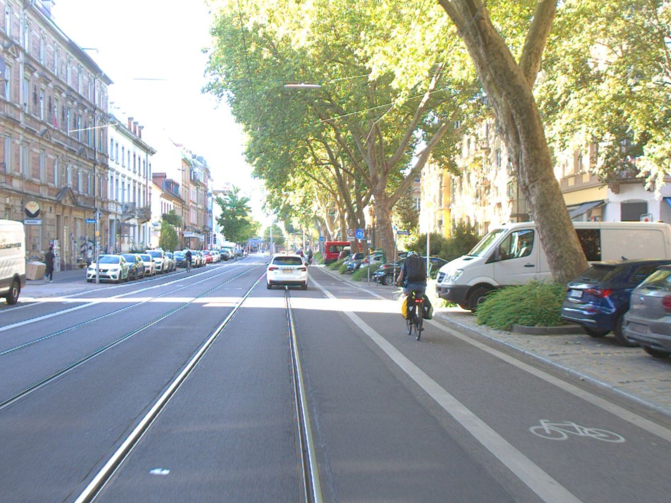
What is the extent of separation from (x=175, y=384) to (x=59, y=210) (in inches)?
1864

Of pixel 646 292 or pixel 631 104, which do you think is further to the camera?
pixel 631 104

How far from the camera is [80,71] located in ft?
195

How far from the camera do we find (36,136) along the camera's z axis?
48.3 metres

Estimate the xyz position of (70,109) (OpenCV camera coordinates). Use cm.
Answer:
(-1877, -961, 5673)

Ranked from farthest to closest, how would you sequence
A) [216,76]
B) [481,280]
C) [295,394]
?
[216,76] > [481,280] > [295,394]

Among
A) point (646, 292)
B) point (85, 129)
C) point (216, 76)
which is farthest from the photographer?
point (85, 129)

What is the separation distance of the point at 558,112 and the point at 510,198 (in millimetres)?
28861

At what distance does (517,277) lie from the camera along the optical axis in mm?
20509

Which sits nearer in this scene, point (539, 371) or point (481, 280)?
point (539, 371)

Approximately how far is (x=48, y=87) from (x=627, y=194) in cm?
3498

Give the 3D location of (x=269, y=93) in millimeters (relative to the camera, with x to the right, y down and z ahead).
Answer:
(-3216, -7345, 39464)

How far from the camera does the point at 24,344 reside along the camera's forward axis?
13627mm

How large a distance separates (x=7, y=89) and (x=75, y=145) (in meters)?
14.2

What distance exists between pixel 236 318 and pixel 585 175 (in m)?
32.6

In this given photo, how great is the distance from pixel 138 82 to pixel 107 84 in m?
35.8

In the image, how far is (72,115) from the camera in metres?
57.2

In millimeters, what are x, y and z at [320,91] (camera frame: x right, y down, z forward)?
(-791, -7927, 42228)

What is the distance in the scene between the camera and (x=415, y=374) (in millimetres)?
10888

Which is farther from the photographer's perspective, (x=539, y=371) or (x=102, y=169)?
(x=102, y=169)

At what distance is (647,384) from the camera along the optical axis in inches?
403

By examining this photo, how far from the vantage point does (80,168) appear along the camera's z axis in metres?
60.2

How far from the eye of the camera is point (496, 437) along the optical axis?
285 inches
